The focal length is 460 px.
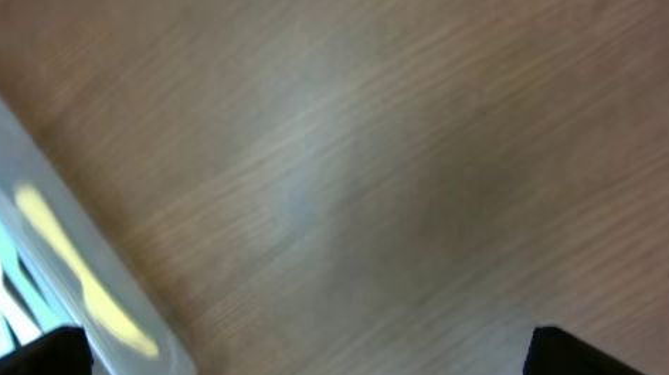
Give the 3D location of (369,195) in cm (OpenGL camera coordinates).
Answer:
(2.5, -0.6, -35.1)

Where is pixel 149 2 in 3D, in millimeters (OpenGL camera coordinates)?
(-145, 146, -349)

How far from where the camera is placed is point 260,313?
1.190ft

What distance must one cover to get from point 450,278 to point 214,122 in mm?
215

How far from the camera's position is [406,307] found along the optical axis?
0.355 meters

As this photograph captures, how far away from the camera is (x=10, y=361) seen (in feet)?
0.230

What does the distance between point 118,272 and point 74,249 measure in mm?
40

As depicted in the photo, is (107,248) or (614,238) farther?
(107,248)

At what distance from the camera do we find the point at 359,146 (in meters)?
0.348

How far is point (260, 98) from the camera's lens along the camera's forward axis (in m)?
0.350

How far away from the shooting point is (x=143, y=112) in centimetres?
35.6

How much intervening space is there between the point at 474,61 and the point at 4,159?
349 mm

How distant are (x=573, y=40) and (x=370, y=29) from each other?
0.142 metres

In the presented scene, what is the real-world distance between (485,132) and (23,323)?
0.401 meters

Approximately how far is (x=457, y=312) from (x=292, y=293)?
125 millimetres

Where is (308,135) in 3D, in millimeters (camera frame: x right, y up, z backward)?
(-20, 40, -350)

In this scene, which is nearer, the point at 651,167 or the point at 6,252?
the point at 651,167

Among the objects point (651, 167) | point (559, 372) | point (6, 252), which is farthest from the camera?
point (6, 252)

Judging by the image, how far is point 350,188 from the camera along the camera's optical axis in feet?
1.152

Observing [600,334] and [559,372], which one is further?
[600,334]

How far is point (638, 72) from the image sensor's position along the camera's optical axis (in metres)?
0.333

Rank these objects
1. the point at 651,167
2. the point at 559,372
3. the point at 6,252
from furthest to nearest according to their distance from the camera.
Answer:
the point at 6,252
the point at 651,167
the point at 559,372

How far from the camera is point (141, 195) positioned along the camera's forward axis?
362mm
